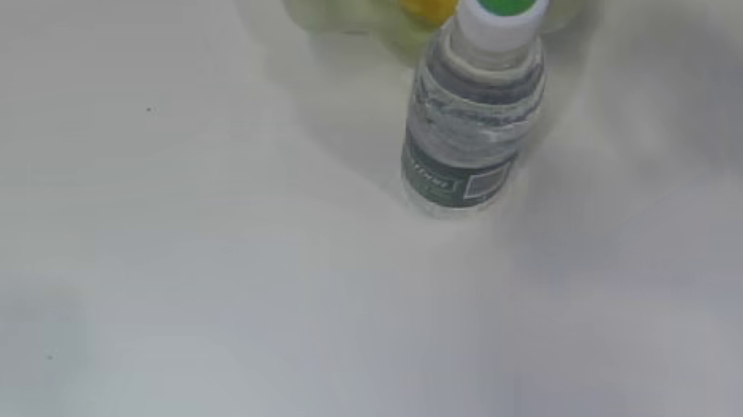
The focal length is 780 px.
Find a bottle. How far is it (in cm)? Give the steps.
Position in the image: (478, 85)
Edges: (416, 76), (539, 101)
Span in the image = sqrt((539 - 416)^2 + (101 - 76)^2) = 126 px
True span: about 5.4 cm
Depth = focal length * true span / span in the image = 780 * 5.4 / 126 = 33.4 cm
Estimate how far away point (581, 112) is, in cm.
46.6
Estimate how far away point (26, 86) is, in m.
0.499
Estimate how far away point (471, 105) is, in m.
0.336
